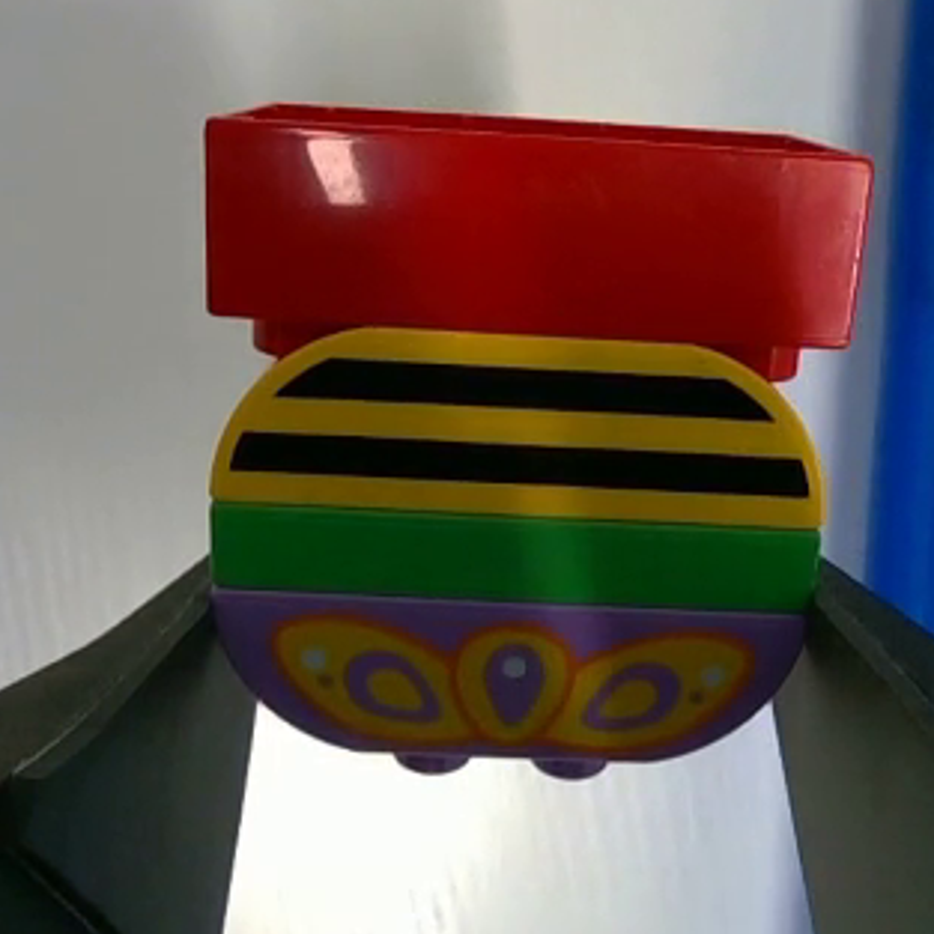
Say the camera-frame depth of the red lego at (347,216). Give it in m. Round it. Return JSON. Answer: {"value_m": 0.11}
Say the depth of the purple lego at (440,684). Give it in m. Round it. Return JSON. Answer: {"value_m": 0.12}
